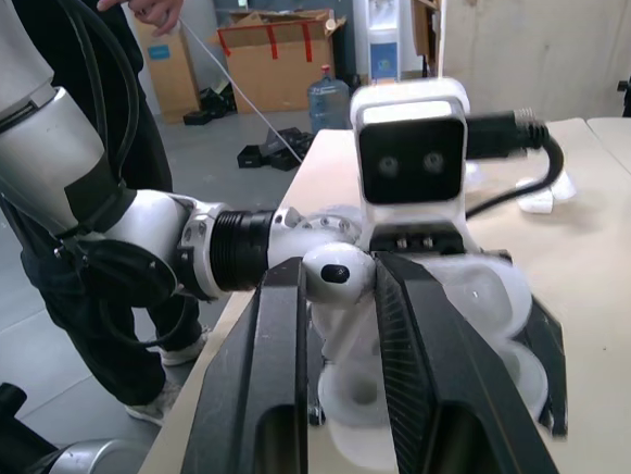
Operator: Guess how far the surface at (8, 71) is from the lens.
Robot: Roughly 203 mm
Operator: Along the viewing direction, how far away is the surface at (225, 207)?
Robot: Roughly 284 mm
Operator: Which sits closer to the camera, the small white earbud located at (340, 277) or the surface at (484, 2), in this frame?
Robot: The small white earbud located at (340, 277)
